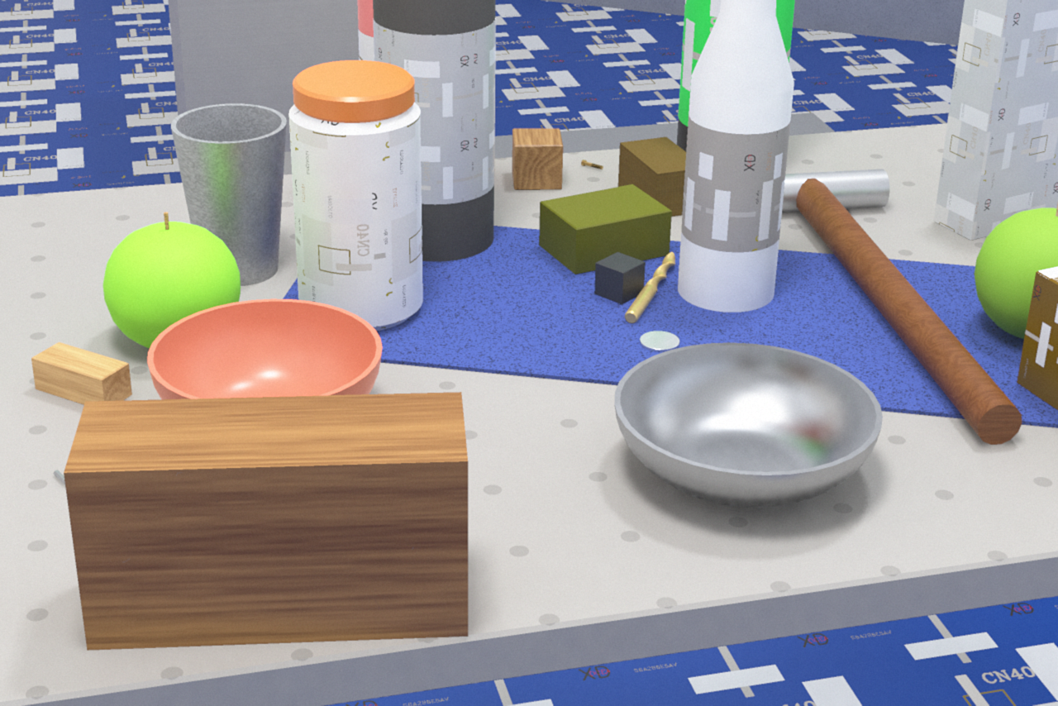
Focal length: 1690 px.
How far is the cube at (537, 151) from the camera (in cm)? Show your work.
True size ~ 4.3 cm
Endpoints: (537, 129), (537, 189)
Size in the image = 189 - 129 = 60 px
Distance from the camera = focal length * true size / size in the image = 1690 * 4.3 / 60 = 121.1 cm
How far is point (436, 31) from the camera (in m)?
1.01
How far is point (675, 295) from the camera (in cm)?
104.8
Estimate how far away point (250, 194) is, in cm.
102.3
